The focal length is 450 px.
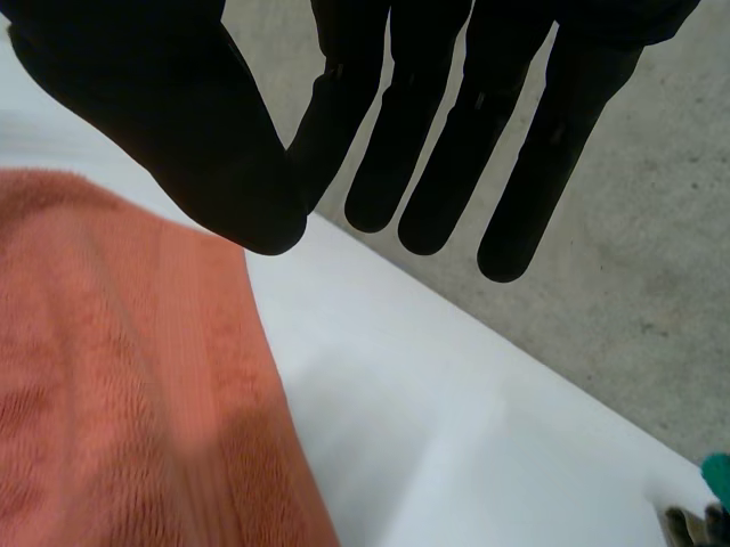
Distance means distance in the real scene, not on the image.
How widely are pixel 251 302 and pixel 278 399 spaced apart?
0.09 meters

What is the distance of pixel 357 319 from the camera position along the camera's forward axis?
0.42m

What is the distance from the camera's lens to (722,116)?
0.46 metres

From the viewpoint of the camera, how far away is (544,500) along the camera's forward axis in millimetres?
312

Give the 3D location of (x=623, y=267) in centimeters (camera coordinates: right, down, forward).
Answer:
(30.3, -0.3, 51.5)

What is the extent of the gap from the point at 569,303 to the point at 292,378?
387 mm

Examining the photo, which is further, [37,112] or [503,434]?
[37,112]

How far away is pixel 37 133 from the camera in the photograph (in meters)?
0.44

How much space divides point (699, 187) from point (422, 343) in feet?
1.12

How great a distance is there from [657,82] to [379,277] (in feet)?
1.21

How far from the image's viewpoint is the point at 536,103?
52.3cm

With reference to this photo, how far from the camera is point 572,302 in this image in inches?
21.37

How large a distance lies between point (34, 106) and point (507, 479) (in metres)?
0.60

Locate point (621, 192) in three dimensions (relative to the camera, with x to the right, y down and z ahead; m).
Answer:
(0.293, -0.088, 0.503)

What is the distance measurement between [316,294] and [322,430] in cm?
16.8

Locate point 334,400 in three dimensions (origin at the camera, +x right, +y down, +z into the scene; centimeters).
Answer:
(-1.8, 8.8, 30.4)

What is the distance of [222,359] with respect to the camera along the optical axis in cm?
27.7

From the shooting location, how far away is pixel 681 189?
481mm

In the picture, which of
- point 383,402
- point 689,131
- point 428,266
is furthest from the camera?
point 428,266

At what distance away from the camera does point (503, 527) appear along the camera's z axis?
270 mm

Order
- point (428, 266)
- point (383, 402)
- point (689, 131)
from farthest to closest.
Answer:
1. point (428, 266)
2. point (689, 131)
3. point (383, 402)

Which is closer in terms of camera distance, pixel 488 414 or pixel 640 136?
pixel 488 414

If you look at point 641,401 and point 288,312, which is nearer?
point 288,312
